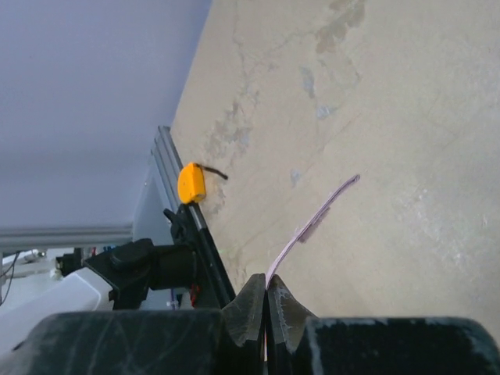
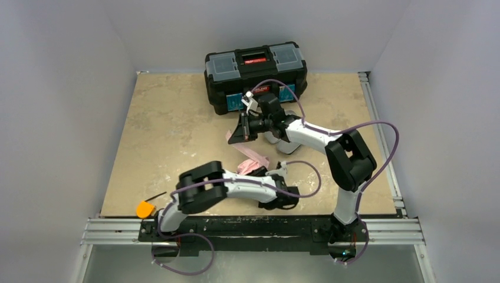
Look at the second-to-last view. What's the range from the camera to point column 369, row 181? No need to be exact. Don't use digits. Ten inches
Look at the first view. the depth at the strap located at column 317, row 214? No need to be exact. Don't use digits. Twelve inches
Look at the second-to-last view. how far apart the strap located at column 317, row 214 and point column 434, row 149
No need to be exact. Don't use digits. Five inches
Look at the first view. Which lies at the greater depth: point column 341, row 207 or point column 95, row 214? Point column 95, row 214
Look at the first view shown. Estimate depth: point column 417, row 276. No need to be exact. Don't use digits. Nine inches
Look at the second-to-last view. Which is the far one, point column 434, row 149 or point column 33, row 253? Point column 33, row 253
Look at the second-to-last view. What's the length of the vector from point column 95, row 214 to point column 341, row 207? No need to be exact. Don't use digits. Twenty-five inches
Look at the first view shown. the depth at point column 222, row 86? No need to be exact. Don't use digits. Nineteen inches
